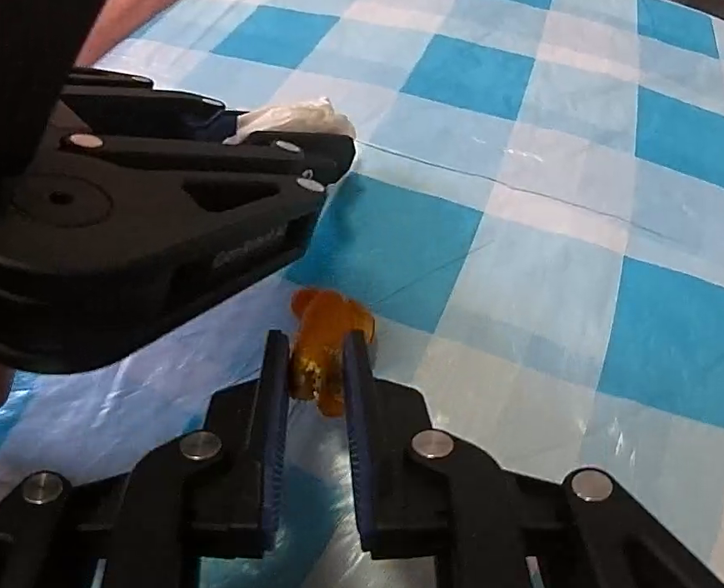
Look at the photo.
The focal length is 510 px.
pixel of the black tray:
Black tray not found.
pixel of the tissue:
(292, 118)
